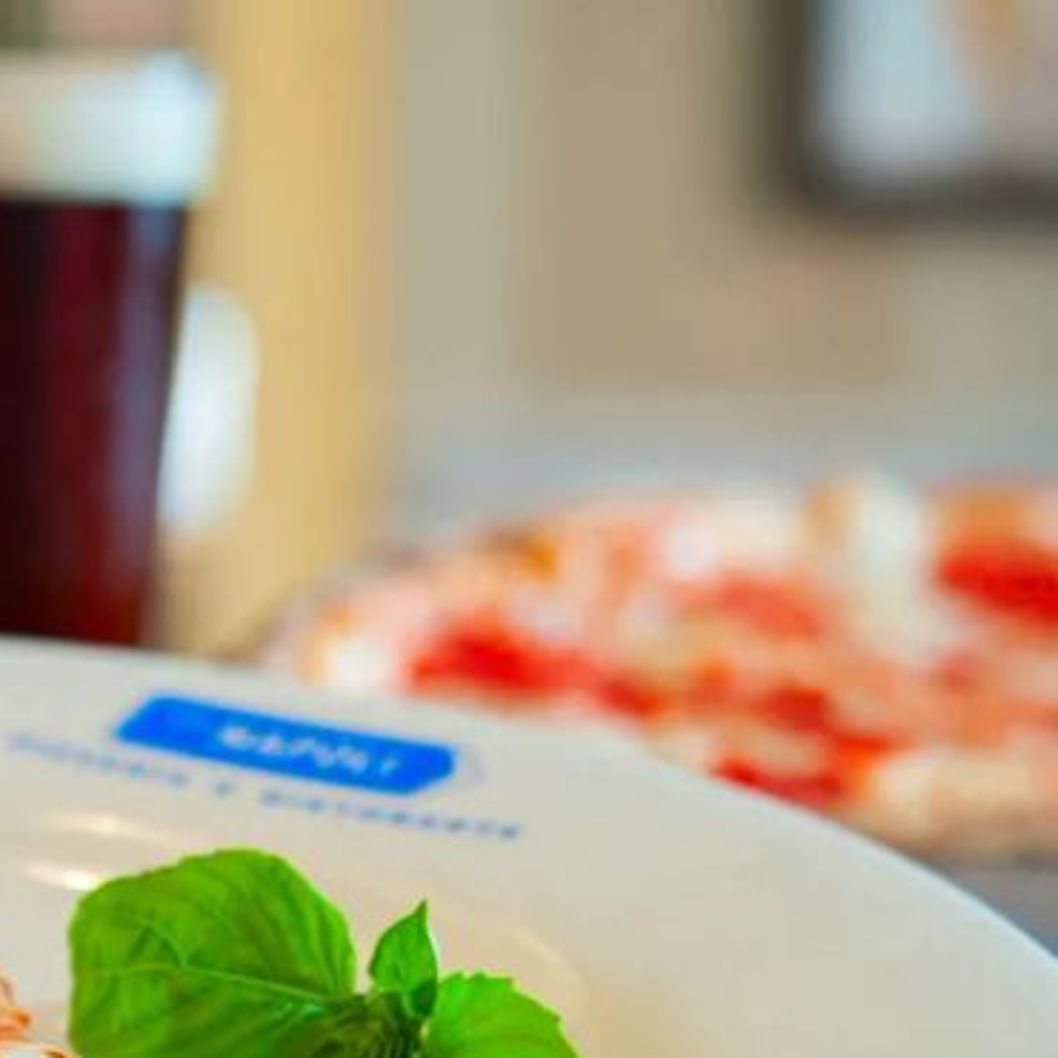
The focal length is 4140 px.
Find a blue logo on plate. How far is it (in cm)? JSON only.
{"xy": [287, 744], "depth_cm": 59.2}
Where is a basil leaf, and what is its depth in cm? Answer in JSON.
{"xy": [210, 973], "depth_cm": 49.8}
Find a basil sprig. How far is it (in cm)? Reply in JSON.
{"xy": [330, 1039], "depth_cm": 49.2}
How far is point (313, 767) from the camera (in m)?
0.58
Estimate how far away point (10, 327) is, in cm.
74.7
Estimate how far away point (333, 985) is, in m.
0.50
